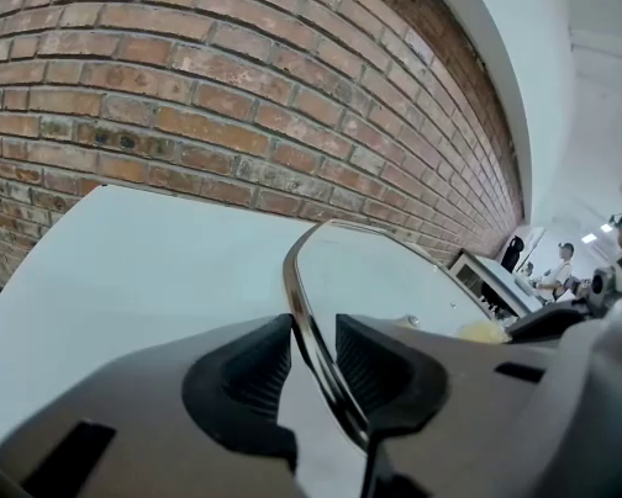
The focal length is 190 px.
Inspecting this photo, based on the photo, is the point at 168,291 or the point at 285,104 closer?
the point at 168,291

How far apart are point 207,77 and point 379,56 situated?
37.5 cm

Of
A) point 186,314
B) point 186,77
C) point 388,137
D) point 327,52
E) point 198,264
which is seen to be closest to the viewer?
point 186,314

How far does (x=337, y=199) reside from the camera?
0.497 meters

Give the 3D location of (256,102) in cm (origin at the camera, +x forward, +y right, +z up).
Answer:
(28.6, -10.7, 27.8)

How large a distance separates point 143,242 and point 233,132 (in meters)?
0.267

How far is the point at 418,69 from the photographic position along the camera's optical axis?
31.5 cm

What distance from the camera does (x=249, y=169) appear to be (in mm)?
367

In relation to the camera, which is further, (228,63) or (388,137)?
(388,137)

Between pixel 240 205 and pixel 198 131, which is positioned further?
pixel 240 205

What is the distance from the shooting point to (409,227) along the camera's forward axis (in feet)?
2.308

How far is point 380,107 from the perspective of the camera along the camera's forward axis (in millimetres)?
364

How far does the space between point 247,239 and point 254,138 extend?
0.225 meters

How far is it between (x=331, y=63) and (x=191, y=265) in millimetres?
440

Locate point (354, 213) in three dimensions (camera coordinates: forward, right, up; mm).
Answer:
(554, 134, 106)

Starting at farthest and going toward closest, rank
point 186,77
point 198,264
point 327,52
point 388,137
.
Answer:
point 388,137, point 327,52, point 186,77, point 198,264

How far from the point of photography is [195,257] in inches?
7.54

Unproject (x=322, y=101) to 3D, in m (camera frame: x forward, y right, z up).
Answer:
(0.321, 0.025, 0.309)

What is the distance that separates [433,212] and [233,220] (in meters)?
0.792

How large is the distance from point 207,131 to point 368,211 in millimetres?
485

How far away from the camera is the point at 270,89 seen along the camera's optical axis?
0.907ft

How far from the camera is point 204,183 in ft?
1.152

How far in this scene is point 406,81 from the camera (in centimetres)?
33.2
